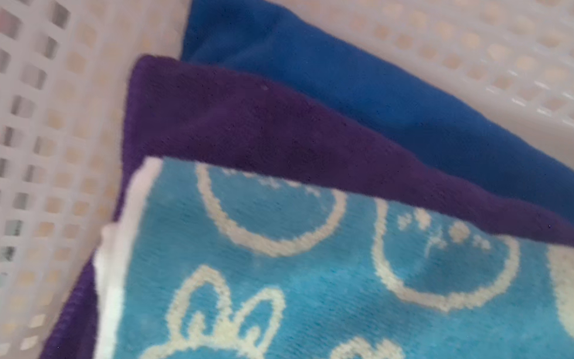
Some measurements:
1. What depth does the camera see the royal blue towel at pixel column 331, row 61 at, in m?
The royal blue towel at pixel column 331, row 61 sits about 0.17 meters away.
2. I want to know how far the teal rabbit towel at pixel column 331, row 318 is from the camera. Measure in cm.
It's 13 centimeters away.
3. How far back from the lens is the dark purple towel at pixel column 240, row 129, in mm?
It's roughly 147 millimeters from the lens.
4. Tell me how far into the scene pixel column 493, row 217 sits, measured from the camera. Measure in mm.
Pixel column 493, row 217 sits about 151 millimeters away.
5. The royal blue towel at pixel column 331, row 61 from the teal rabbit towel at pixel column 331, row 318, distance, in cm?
About 9 centimeters, straight-line.
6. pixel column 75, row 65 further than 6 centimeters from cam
yes
